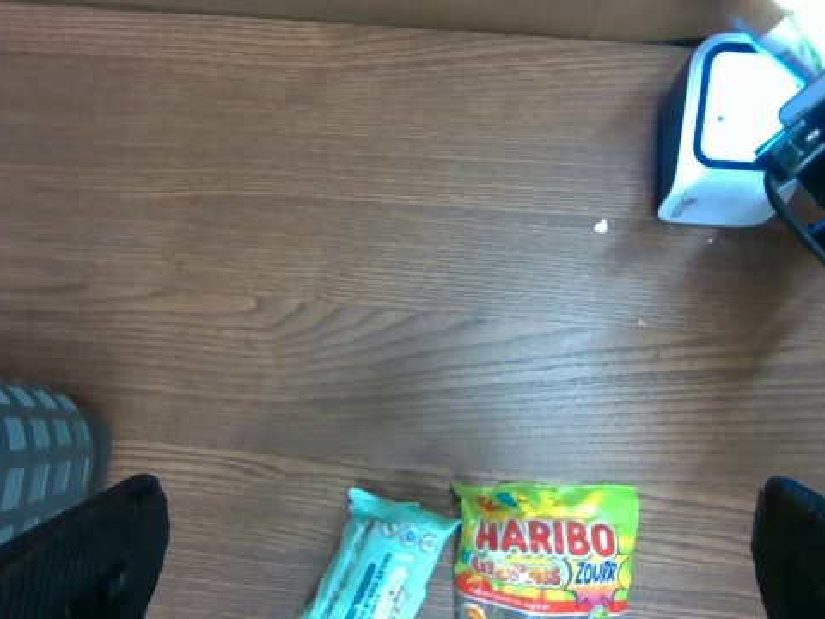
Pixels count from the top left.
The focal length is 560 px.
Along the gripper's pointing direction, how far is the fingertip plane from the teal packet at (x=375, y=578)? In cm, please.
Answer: 19.6 centimeters
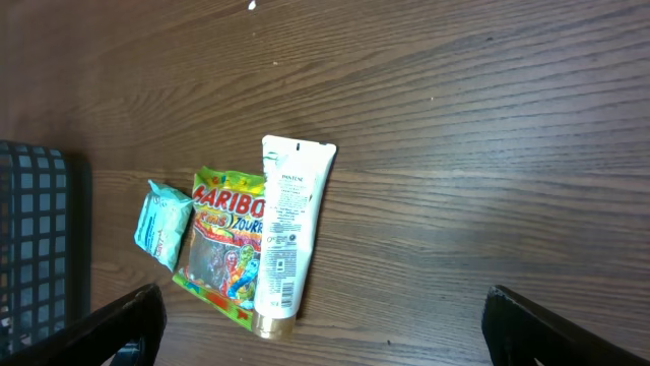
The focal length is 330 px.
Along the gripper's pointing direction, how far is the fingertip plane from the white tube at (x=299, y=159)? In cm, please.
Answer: 25.2 centimeters
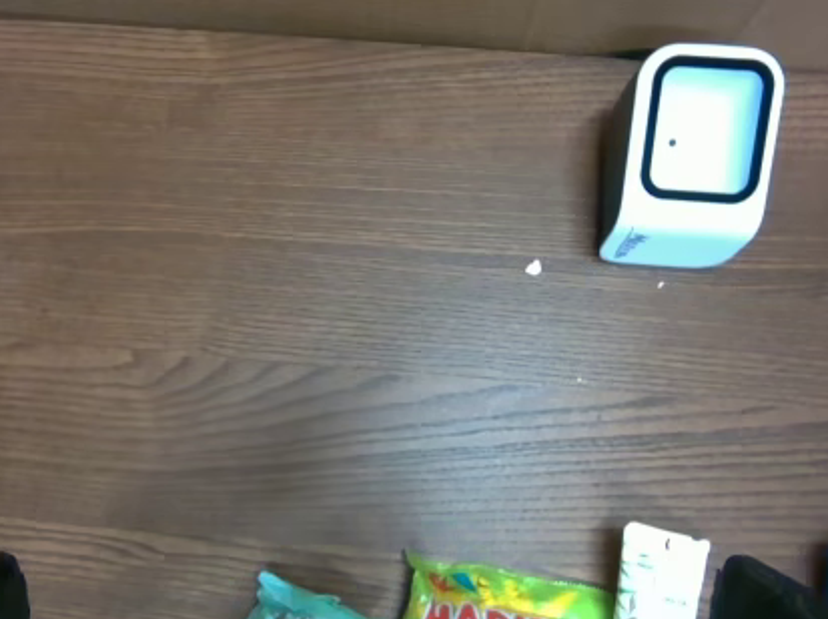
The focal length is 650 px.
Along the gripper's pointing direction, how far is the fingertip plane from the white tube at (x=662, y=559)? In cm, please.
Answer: 23.4 centimeters
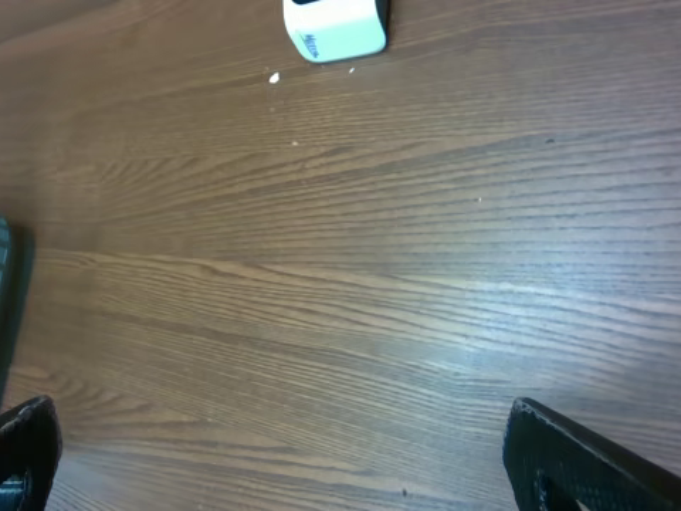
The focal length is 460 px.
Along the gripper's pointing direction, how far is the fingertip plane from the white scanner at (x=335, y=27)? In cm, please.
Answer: 39.6 centimeters
